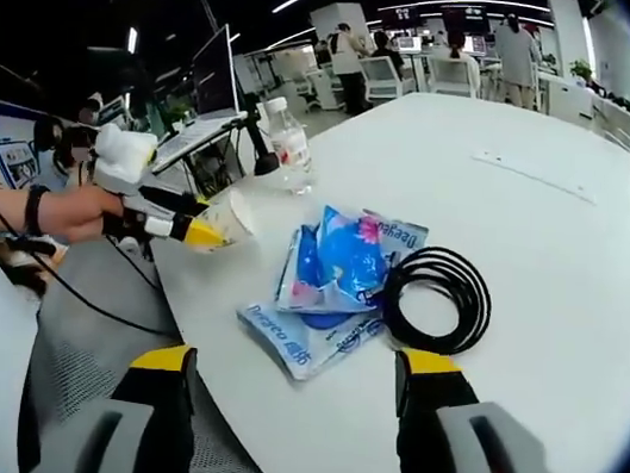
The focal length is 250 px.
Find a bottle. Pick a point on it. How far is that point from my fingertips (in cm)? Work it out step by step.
Where the fingertips would meet: pixel (310, 333), depth ~ 12.8 cm
Bottle: pixel (289, 141), depth ~ 39.6 cm
Ahead = object depth - fingertip depth = 39.6 - 12.8 = 26.8 cm
Right of the fingertips ~ -1.1 cm
Down from the fingertips ~ -20.3 cm
Distance = sqrt(ahead**2 + right**2 + down**2) = sqrt(26.8**2 + (-1.1)**2 + (-20.3)**2) = 33.6 cm
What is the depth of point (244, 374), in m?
0.221
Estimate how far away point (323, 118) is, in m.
3.528
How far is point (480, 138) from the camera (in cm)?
44.1
